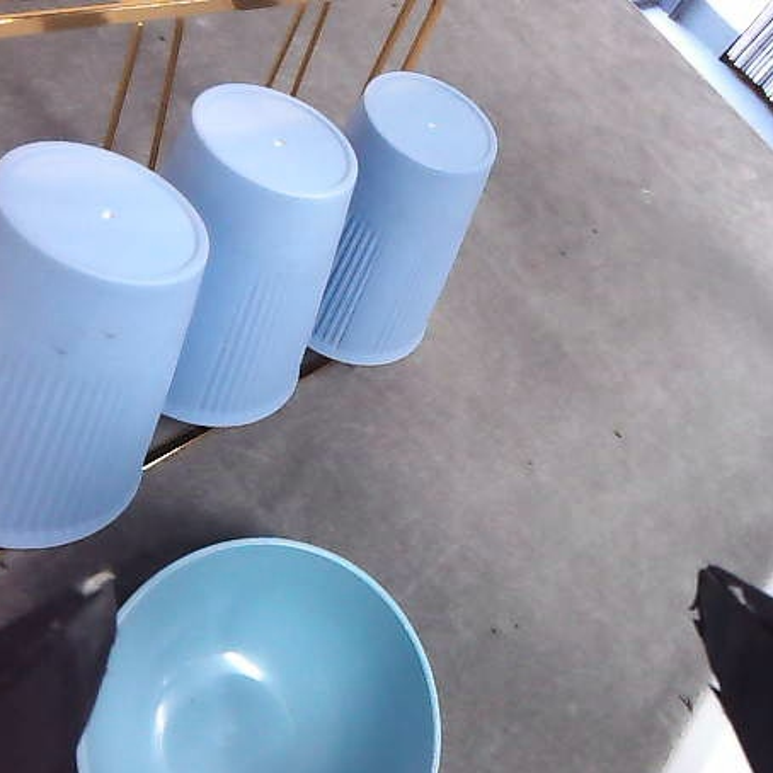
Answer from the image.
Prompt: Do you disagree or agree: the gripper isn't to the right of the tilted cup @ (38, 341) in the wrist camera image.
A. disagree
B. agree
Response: A.

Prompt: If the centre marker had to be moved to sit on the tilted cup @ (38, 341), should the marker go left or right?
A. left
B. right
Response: A.

